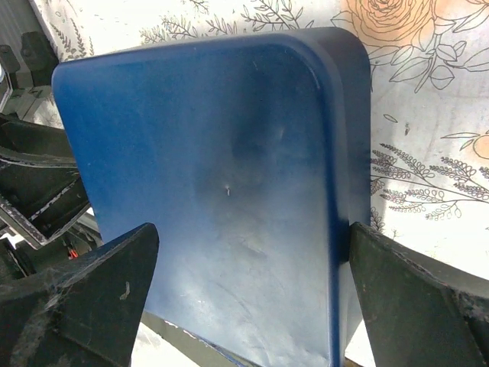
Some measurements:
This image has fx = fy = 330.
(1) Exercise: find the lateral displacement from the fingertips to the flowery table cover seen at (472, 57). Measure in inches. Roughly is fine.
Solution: 3 in right
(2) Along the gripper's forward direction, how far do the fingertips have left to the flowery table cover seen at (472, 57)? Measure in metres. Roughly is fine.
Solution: 0.04 m
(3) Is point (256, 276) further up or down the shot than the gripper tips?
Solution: down
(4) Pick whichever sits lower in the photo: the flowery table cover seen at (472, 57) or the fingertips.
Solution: the fingertips
